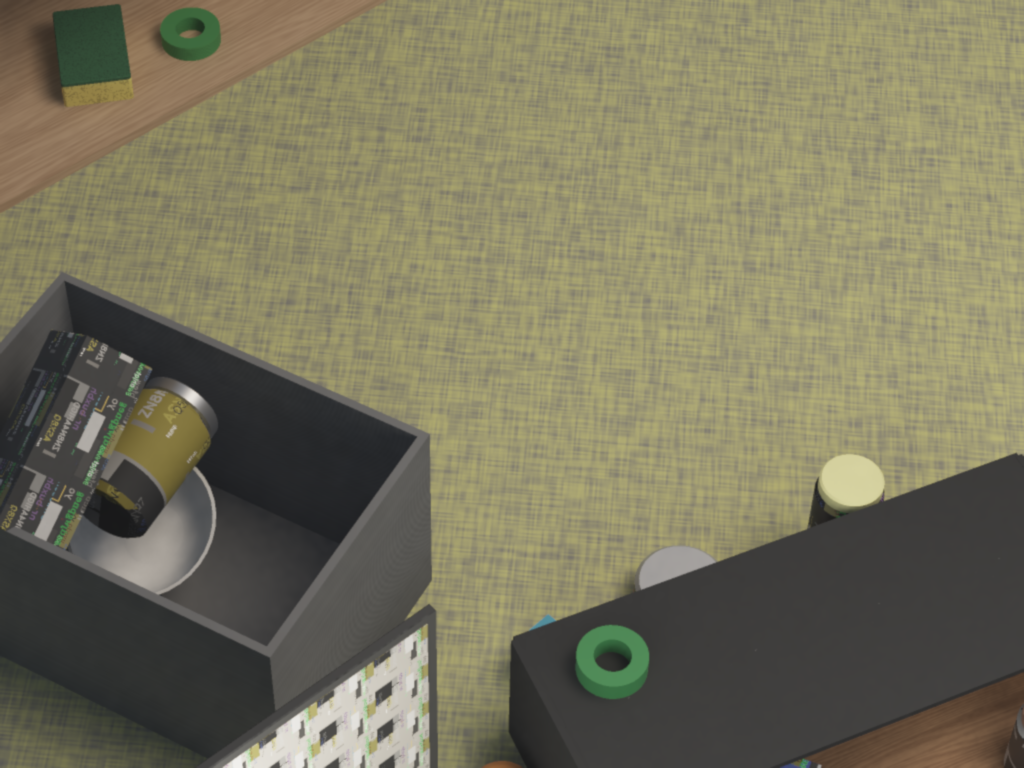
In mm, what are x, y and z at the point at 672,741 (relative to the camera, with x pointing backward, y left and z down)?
(-2136, -131, 293)

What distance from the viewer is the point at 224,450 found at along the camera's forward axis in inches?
94.98

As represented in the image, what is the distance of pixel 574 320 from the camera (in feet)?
8.56

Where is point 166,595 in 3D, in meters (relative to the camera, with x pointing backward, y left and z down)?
(-2.390, 0.316, 0.194)

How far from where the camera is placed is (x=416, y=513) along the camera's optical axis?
229.0 centimetres

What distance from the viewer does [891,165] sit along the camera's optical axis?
9.027 ft

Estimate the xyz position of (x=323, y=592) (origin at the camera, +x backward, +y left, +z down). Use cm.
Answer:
(-214.8, 15.5, 17.2)

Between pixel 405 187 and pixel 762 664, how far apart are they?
0.76 m

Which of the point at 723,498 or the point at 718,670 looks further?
the point at 723,498

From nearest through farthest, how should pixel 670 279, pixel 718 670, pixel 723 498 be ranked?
pixel 718 670 → pixel 723 498 → pixel 670 279

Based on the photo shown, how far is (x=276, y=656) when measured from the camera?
2.10 meters

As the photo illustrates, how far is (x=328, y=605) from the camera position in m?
2.17

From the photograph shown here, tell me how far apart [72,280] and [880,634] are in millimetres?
780

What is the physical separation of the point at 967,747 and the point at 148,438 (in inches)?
30.17

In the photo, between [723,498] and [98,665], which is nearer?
[98,665]

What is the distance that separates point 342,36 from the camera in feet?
9.39

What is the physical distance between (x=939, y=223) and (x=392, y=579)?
75.8 cm

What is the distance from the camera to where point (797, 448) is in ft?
8.24

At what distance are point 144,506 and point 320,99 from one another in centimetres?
69.7

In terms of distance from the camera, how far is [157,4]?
2.87 meters

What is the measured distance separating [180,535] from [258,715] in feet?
0.82

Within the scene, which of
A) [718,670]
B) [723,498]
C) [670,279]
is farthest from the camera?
[670,279]

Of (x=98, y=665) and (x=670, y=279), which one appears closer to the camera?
(x=98, y=665)
